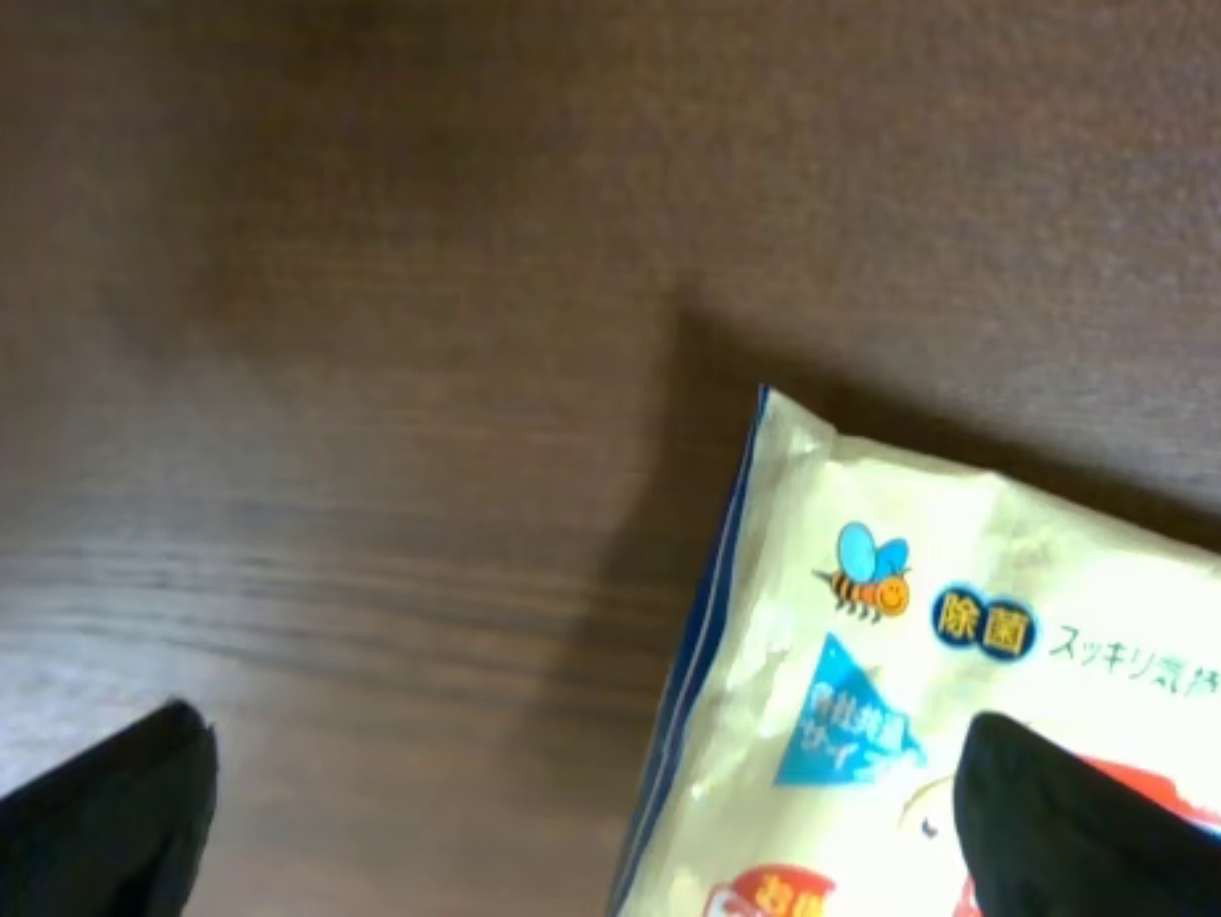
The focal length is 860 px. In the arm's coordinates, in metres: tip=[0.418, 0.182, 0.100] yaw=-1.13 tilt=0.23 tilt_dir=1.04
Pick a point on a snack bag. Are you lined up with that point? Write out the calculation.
Snack bag: pixel (921, 598)
Going straight down, the gripper lands at: (642, 484)
Gap right in the image: about 0.056 m
Gap up in the image: about -0.012 m
Image right, in the arm's axes = (cos(yaw), sin(yaw)) = (cos(-1.13), sin(-1.13)) = (0.427, -0.904)
Image up, in the arm's axes = (-sin(yaw), cos(yaw)) = (0.904, 0.427)
Move = gap right * image right + gap up * image up = 0.056 * (0.427, -0.904) + (-0.012) * (0.904, 0.427) = (0.013, -0.056) m
Goal = tip + move = (0.418, 0.182) + (0.013, -0.056) = (0.431, 0.126) m
Length of the move = sqrt(0.013^2 + (-0.056)^2) = 0.057 m
Lined up (within 0.02 m)? 0.057 >= 0.02, so no
